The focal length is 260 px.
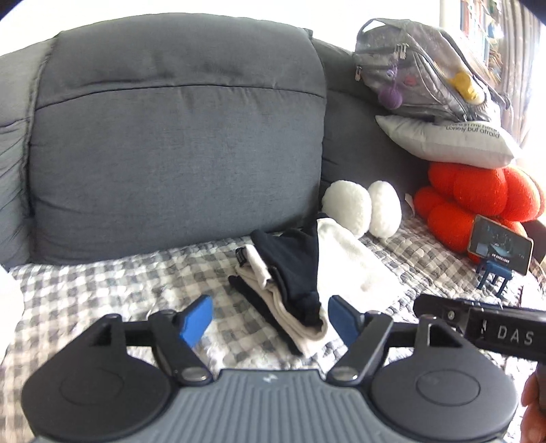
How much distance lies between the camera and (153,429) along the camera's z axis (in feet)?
0.127

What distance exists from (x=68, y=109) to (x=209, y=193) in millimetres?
295

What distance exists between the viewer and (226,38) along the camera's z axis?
0.356 metres

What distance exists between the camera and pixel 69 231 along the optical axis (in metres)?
0.296

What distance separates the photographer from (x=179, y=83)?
0.346 m

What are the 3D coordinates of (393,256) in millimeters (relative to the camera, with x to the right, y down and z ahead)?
(237, 31, 444)

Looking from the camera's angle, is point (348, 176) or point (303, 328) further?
point (348, 176)

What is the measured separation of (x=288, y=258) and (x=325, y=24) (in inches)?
27.44

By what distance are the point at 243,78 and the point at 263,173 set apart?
180 mm

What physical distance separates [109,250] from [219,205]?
0.606 ft

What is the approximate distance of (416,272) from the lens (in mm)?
408

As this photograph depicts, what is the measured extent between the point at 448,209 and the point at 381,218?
0.725 ft

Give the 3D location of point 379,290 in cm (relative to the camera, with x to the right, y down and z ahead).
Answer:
(14.5, 6.7, 30.9)

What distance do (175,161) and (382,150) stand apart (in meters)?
0.478

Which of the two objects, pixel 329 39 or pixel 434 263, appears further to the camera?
pixel 329 39

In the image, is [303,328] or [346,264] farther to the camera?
[346,264]

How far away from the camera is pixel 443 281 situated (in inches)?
14.89

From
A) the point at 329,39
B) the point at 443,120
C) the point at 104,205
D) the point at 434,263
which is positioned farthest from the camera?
the point at 329,39

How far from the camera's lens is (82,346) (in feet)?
0.199

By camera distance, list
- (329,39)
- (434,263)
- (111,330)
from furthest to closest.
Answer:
(329,39), (434,263), (111,330)

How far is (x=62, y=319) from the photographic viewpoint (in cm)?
22.8

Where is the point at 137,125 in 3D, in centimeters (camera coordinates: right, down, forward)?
(-19.6, -17.0, 31.6)

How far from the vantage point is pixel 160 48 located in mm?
318
